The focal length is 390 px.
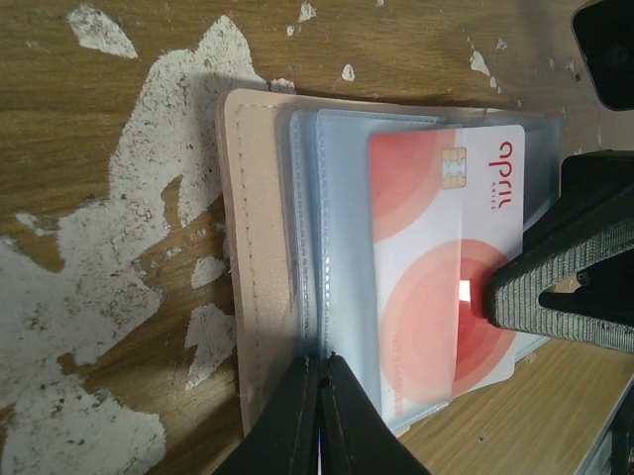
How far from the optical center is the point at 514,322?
0.120m

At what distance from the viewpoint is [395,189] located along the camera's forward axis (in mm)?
101

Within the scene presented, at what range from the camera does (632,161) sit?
0.140 meters

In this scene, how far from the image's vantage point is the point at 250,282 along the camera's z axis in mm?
85

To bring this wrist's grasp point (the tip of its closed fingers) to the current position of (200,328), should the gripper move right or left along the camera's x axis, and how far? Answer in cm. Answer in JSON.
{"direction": "left", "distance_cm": 2.5}

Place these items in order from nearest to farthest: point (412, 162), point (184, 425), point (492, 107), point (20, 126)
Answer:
1. point (20, 126)
2. point (184, 425)
3. point (412, 162)
4. point (492, 107)

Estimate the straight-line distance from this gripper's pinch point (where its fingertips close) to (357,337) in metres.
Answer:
0.015

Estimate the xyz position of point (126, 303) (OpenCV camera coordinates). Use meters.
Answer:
(-0.036, 0.012, 0.073)

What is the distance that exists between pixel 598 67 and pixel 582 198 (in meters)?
0.054

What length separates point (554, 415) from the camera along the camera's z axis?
0.740 ft

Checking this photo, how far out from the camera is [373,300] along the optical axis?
0.102 metres

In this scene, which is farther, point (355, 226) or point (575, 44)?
point (575, 44)

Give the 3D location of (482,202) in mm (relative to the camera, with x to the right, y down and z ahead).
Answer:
(50, -12, 116)

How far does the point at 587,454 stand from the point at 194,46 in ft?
1.159

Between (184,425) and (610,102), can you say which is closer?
(184,425)

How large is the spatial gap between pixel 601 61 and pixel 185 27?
0.495 ft

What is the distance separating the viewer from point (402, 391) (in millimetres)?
115

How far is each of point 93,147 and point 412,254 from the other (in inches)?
3.12

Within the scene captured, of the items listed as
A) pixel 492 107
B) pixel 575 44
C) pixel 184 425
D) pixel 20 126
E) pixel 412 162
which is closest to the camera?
pixel 20 126

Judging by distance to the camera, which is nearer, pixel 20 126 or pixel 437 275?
pixel 20 126

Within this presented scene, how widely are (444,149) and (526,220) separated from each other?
0.066 metres

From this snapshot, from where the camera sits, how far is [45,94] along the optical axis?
0.063 meters

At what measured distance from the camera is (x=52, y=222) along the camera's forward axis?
0.213 ft

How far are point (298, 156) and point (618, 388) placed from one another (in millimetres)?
367

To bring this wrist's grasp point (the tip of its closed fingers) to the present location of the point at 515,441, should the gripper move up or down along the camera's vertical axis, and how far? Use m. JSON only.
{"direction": "down", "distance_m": 0.067}

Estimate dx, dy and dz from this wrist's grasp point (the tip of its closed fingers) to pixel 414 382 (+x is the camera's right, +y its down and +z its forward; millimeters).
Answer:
(29, 8, 21)

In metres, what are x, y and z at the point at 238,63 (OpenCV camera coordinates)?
(-0.017, -0.038, 0.083)
